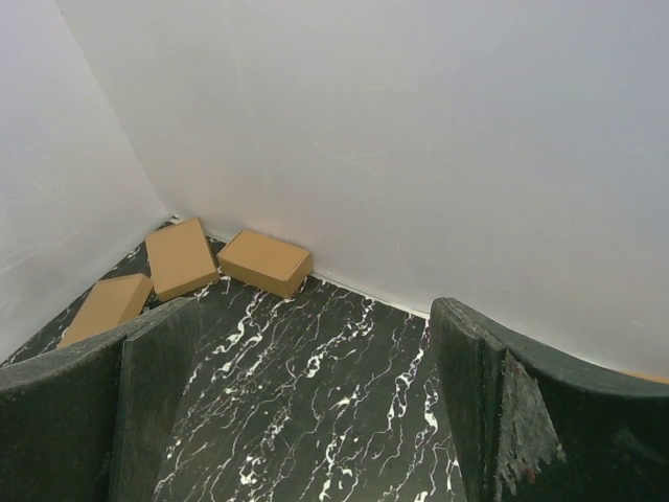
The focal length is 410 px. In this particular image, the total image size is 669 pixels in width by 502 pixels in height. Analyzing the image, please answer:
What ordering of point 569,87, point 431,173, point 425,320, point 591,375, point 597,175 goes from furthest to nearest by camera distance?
point 425,320, point 431,173, point 597,175, point 569,87, point 591,375

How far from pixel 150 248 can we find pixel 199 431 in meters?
0.459

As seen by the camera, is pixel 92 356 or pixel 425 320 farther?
pixel 425 320

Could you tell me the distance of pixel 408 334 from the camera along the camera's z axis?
0.756 meters

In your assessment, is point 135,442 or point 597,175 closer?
point 135,442

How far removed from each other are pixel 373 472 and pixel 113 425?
0.595 metres

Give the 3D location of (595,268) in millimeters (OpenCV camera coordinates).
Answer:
(362, 19, 568)

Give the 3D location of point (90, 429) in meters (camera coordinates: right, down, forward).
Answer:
(-0.047, 0.034, 0.079)

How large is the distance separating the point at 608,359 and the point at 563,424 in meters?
0.743

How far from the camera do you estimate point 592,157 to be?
474 mm

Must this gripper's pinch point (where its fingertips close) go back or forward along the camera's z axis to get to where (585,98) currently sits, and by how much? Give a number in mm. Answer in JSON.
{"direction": "forward", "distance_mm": 290}

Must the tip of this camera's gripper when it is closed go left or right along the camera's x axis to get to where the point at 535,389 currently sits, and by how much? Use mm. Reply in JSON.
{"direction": "right", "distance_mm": 44}

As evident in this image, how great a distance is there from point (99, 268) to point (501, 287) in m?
0.873

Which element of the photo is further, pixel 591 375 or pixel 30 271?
pixel 30 271

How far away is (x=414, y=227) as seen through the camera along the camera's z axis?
0.685 meters

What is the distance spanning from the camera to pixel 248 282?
2.885 ft

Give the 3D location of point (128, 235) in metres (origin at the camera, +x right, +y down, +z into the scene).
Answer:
(-0.512, -0.047, 1.010)

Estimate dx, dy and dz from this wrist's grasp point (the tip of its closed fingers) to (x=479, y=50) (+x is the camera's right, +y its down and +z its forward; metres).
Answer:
(0.172, -0.249, 0.315)

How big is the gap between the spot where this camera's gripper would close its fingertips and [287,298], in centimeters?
70.2

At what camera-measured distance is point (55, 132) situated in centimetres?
79.9

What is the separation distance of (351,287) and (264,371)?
241 millimetres

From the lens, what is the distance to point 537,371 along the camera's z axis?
2.90 inches

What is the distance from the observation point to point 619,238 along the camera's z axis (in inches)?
20.49

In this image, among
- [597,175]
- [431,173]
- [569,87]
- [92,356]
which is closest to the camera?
[92,356]

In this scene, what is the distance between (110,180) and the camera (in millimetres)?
928

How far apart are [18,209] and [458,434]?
0.937 m

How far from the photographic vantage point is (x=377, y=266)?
2.602 feet
